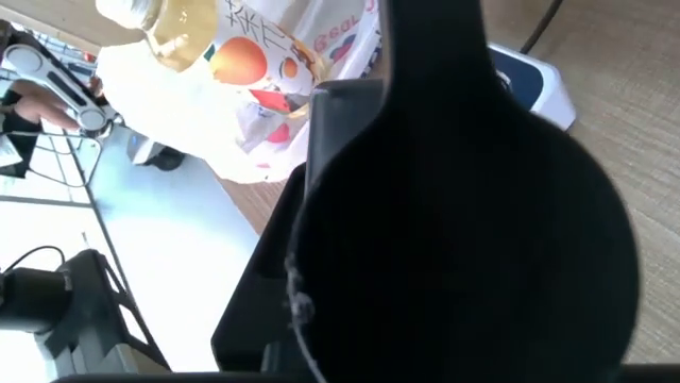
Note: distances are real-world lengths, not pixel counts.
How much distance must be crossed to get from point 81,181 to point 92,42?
102.55 inches

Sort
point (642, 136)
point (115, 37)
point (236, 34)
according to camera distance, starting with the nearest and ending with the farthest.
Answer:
point (642, 136) → point (236, 34) → point (115, 37)

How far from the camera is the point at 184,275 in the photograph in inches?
62.72

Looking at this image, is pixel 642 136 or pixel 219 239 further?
pixel 219 239

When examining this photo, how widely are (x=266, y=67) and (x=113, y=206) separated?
2395 millimetres

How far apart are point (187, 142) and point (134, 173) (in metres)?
2.17

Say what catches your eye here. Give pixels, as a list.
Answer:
- dark mass (458, 214)

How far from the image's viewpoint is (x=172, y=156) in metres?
1.80

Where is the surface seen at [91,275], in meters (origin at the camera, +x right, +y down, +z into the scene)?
(-0.374, 0.131, 0.514)

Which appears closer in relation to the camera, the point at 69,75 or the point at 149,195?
the point at 69,75

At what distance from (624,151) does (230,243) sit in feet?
4.71

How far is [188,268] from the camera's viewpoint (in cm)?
158.3

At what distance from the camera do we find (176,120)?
0.26 metres

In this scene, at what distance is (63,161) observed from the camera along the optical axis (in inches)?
108.30

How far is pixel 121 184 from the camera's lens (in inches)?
86.97

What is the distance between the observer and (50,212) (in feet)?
7.45

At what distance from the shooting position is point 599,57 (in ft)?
0.72

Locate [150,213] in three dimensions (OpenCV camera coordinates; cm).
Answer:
(-105.3, 13.8, 190.7)
